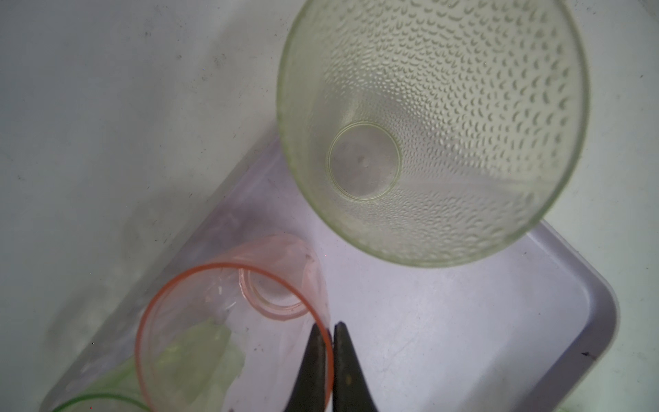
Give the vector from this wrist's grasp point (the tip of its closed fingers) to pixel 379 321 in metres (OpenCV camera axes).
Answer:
(0.039, 0.034, 0.080)

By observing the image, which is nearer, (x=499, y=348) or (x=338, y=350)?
(x=338, y=350)

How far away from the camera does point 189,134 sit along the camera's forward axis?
0.565 ft

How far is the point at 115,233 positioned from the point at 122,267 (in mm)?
25

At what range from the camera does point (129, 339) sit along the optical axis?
6.80 inches

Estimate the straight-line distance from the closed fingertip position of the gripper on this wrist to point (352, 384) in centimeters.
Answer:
3.1

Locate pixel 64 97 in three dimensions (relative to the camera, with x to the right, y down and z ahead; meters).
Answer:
(-0.196, -0.071, 0.172)

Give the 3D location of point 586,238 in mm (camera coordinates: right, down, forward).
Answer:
(194, 26, 174)

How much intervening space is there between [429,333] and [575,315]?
0.110 meters

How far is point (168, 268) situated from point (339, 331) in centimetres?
15.2

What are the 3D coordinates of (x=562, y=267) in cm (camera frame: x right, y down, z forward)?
(17.4, 4.7, 17.2)

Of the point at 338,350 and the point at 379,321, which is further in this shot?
the point at 379,321

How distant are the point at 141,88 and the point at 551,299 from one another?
0.338m

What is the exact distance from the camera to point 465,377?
17.5cm

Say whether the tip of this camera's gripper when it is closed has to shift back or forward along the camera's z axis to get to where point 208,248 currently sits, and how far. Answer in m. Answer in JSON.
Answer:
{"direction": "forward", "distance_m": 0.078}

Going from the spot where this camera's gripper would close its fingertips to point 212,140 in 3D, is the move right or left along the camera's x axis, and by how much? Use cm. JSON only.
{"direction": "left", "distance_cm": 8.5}

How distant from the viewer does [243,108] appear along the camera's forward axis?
0.562 ft

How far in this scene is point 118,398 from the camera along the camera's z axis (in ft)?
0.317

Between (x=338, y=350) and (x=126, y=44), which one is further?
(x=126, y=44)

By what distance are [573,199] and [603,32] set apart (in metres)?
0.117

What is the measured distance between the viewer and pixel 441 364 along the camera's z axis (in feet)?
0.572

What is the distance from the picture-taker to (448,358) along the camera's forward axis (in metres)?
0.174

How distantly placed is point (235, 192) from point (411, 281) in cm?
14.3

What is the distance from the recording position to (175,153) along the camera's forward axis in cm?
17.3

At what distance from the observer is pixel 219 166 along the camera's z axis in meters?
0.173
